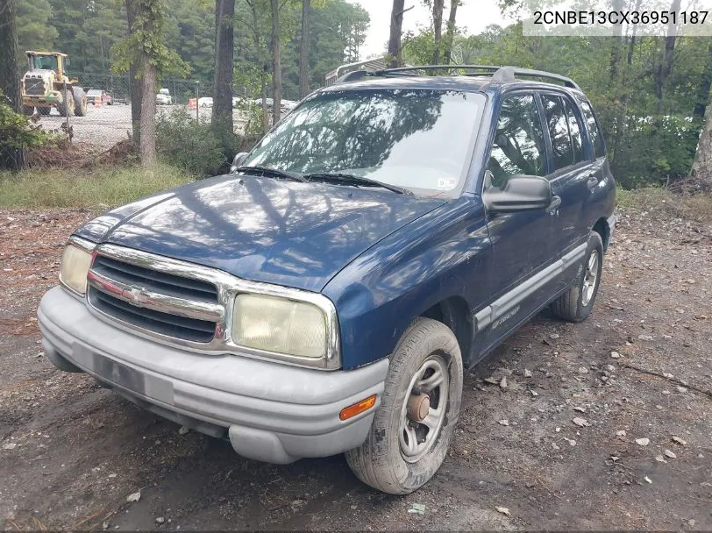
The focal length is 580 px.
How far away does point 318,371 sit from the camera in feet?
7.56

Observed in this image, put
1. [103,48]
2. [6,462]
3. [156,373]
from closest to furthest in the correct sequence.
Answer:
[156,373] → [6,462] → [103,48]

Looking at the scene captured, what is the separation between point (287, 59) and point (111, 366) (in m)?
46.9

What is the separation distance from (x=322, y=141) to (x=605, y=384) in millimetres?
2699

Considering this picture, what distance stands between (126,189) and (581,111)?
25.3 ft

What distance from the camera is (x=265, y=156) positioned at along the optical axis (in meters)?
4.00

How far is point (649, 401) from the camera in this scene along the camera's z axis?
159 inches

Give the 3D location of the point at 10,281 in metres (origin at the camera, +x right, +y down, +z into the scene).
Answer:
(-3.46, 0.15, 5.82)

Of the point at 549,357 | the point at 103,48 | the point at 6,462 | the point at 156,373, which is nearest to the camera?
the point at 156,373

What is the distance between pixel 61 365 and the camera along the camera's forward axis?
2.99 metres

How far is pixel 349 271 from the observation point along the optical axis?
7.86ft

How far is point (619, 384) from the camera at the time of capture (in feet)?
14.0

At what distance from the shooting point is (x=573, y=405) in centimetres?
395

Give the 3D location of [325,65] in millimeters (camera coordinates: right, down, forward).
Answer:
(-3305, -22006, 63716)

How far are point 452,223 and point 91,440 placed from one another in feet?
7.54

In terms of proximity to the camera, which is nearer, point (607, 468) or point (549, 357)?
point (607, 468)

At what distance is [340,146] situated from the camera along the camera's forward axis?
367 cm

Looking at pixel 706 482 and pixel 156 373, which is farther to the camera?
pixel 706 482

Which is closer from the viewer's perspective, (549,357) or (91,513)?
(91,513)

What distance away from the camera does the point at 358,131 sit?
369 centimetres

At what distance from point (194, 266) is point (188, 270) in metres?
0.03

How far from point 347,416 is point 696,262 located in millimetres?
7214

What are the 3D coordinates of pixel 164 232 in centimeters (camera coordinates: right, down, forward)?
(-90, -16, 273)
